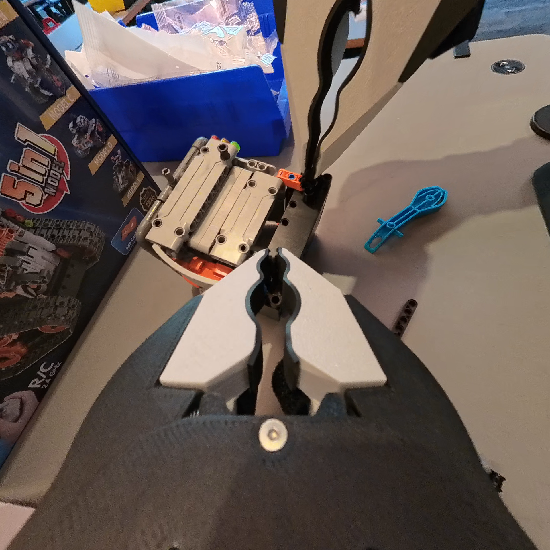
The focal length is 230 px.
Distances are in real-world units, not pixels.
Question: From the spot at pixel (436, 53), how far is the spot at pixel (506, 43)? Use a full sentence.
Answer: The spot at pixel (436, 53) and the spot at pixel (506, 43) sit about 39.5 centimetres from each other.

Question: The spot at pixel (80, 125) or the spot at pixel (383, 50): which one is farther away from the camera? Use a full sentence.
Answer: Of the pair the spot at pixel (80, 125) and the spot at pixel (383, 50), the one farther out is the spot at pixel (80, 125).

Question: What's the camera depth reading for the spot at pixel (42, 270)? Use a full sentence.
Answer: Seen from the camera, the spot at pixel (42, 270) lies at a depth of 19.3 centimetres.

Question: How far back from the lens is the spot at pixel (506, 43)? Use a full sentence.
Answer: Relative to the camera, the spot at pixel (506, 43) sits at a depth of 32.2 centimetres.

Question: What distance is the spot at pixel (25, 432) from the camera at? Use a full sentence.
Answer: Along the camera's viewing axis, the spot at pixel (25, 432) is 20.3 centimetres out.

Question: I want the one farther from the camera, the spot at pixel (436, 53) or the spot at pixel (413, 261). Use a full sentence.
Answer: Of the spot at pixel (436, 53) and the spot at pixel (413, 261), the more distant from the viewpoint is the spot at pixel (413, 261).

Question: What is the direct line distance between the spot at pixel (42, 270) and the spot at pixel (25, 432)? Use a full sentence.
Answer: The distance from the spot at pixel (42, 270) to the spot at pixel (25, 432) is 14.5 centimetres.

